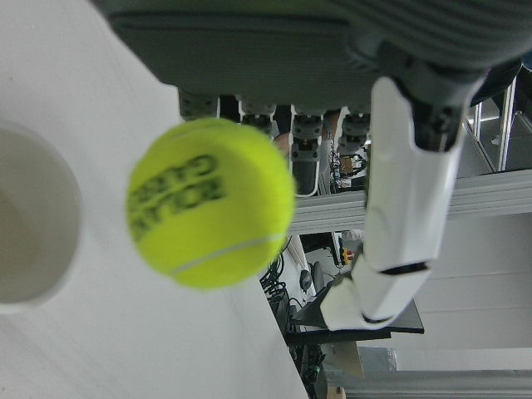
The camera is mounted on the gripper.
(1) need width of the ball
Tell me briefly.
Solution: 0.046 metres or so.
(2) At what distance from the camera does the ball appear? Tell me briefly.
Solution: Close to 0.096 metres.
